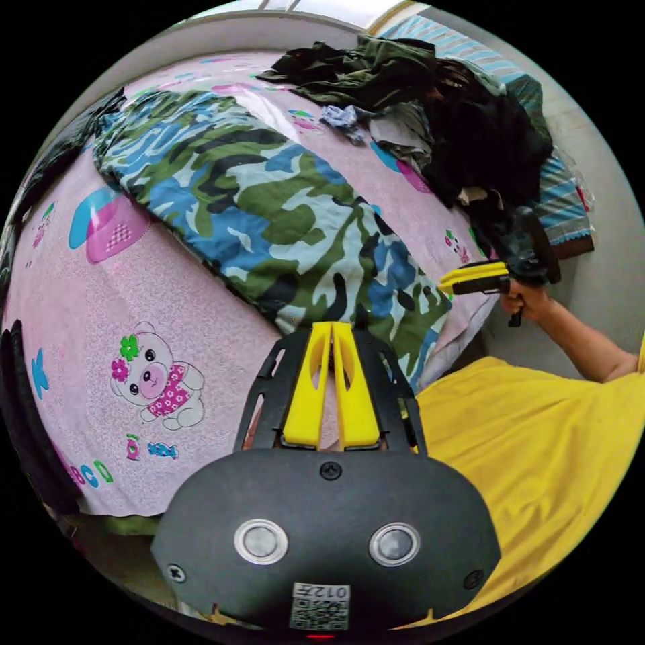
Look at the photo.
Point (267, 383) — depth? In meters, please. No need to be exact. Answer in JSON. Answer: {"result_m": 0.08}
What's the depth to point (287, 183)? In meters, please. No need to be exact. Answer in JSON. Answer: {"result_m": 0.22}
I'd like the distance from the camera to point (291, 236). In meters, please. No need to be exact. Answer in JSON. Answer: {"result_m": 0.22}
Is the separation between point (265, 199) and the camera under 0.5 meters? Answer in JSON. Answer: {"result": true}
